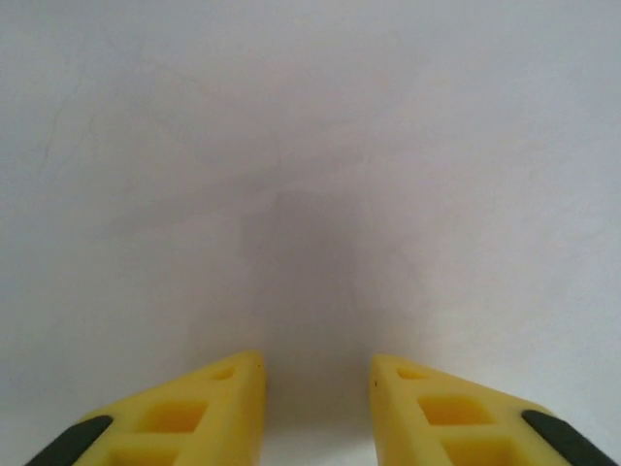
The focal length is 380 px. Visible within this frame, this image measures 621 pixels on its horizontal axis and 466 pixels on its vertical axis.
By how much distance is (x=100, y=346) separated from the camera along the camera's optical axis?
0.294 ft

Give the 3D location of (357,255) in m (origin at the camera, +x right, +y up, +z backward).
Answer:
(0.011, -0.006, -0.092)

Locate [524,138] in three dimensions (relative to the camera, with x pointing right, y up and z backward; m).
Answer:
(0.053, 0.023, -0.094)

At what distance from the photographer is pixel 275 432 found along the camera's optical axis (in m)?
0.092

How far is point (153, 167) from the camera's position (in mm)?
90

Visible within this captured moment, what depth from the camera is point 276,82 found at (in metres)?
0.091

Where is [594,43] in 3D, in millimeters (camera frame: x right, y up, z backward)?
(71, 47, -94)

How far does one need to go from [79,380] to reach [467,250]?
0.098 m

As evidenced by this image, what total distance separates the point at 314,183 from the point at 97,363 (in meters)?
0.067

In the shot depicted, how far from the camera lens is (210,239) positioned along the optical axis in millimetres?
91

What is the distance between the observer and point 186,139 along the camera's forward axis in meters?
0.090

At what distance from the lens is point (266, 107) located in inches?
3.59

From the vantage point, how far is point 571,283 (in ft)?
0.309

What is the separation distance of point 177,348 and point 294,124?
60mm

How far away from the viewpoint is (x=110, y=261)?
0.090 meters

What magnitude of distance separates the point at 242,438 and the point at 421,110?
82 mm

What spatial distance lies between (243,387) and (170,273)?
3.4cm

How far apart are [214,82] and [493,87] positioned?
6.8cm
